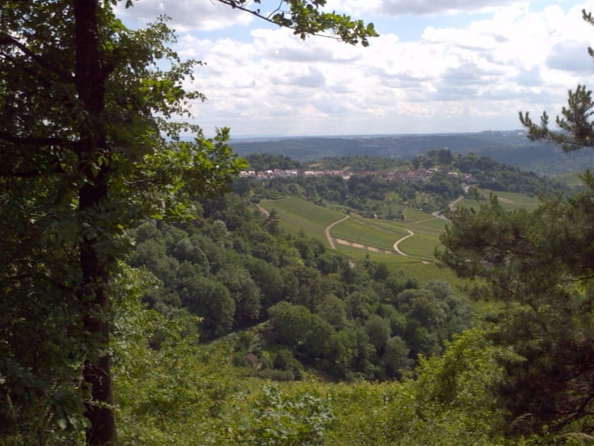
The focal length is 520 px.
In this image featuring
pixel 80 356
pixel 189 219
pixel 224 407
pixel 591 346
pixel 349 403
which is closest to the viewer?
pixel 80 356

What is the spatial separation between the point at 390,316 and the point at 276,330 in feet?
47.0

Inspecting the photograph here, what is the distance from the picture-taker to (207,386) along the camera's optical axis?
14027 mm

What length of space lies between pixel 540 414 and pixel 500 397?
52 cm

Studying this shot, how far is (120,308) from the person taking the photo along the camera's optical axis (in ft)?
14.9

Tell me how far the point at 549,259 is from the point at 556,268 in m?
0.24

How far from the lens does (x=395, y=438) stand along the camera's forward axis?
8.27 m

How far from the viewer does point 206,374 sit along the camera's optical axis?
14.3 metres

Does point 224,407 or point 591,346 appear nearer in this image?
point 591,346

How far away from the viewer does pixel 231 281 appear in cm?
6642

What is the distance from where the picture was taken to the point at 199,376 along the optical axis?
13.2m

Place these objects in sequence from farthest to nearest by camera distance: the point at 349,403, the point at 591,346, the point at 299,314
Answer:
the point at 299,314, the point at 349,403, the point at 591,346

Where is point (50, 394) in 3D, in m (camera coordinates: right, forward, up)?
(-1.58, 3.24, -1.10)

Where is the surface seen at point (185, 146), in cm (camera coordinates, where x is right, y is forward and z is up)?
(-96, 442, 66)

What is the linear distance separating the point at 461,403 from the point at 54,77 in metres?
9.35

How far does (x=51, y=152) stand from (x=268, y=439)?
9.90 ft

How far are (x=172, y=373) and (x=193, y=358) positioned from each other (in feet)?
6.77

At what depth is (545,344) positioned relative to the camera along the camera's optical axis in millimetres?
6992

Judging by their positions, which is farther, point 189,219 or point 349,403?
point 349,403

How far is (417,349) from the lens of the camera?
61.1 metres

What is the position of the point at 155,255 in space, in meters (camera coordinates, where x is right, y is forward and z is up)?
(-16.72, 60.47, -3.81)

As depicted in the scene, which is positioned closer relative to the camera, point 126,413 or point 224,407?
point 126,413

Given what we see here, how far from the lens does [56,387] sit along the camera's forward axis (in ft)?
11.0
